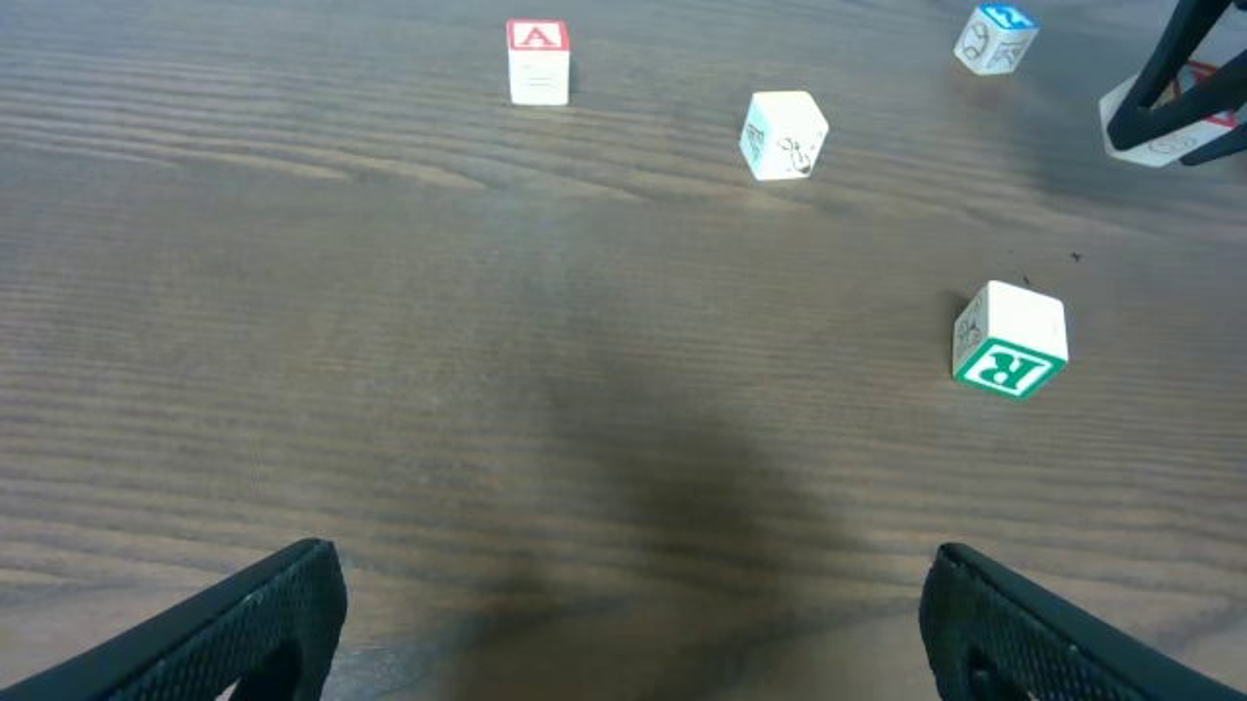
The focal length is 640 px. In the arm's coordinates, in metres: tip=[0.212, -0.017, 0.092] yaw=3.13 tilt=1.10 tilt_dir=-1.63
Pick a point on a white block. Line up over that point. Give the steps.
White block: at (538, 41)
Spot straight below the gripper: (585, 687)
Gap right in the image ~ -0.039 m
Gap up in the image ~ 0.280 m
Image right, in the arm's axes = (cos(yaw), sin(yaw)) = (cos(3.13), sin(3.13)) = (-1.000, 0.012)
Image up, in the arm's axes = (-sin(yaw), cos(yaw)) = (-0.012, -1.000)
Move = gap right * image right + gap up * image up = -0.039 * (-1.000, 0.012) + 0.280 * (-0.012, -1.000) = (0.036, -0.280) m
Target = tip + move = (0.212, -0.017) + (0.036, -0.280) = (0.248, -0.297) m
Distance to move = sqrt(0.036**2 + (-0.280)**2) = 0.282 m
Lined up before the move (within 0.02 m)? 0.282 >= 0.02, so no
